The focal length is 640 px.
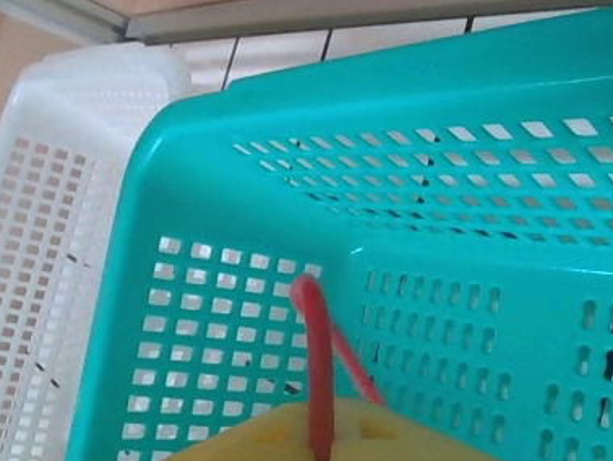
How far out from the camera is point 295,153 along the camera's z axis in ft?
0.71

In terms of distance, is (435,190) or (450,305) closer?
(435,190)

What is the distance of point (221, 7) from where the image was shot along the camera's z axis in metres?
0.48

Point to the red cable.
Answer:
[318,372]

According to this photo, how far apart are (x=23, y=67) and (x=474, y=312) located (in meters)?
0.54

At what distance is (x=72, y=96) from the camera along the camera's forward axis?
0.43m

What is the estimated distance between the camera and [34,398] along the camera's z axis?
50.5 centimetres

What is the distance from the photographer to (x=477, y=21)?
0.972 feet

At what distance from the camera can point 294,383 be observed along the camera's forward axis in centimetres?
28.6

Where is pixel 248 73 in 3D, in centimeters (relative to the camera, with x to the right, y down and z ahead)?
(-3.9, -10.5, 42.5)

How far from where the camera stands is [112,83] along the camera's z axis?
0.36m

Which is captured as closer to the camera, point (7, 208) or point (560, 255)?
point (560, 255)

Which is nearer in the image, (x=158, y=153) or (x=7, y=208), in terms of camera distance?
(x=158, y=153)

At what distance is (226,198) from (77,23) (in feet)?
1.51

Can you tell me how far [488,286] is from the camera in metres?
0.24

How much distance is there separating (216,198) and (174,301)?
44 millimetres

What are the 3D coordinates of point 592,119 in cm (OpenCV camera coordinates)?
(6.1, -2.4, 13.4)

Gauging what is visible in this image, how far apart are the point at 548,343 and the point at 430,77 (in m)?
0.13
